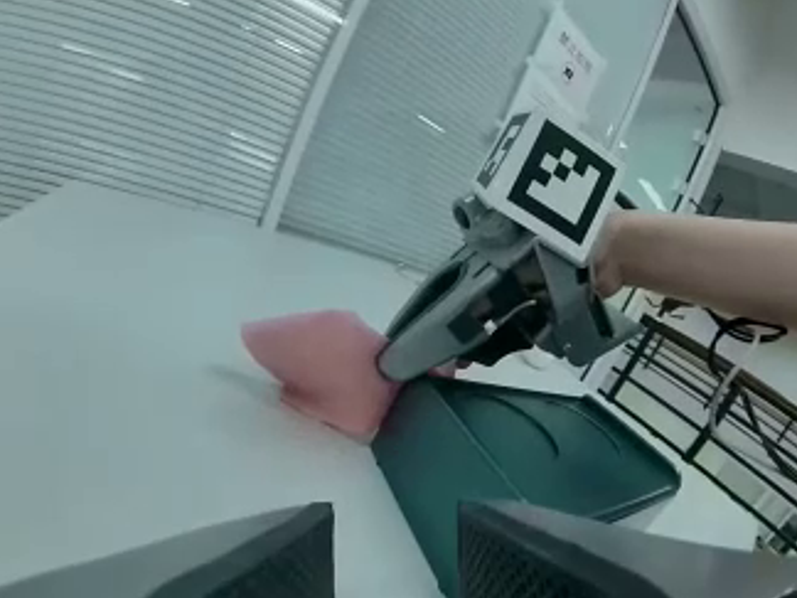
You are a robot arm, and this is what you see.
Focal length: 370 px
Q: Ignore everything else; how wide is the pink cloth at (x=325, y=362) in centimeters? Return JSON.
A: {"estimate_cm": 12.1}
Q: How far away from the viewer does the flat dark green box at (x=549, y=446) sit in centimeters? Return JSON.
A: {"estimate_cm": 25.3}
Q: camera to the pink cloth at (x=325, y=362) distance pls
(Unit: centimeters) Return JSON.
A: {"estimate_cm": 26.2}
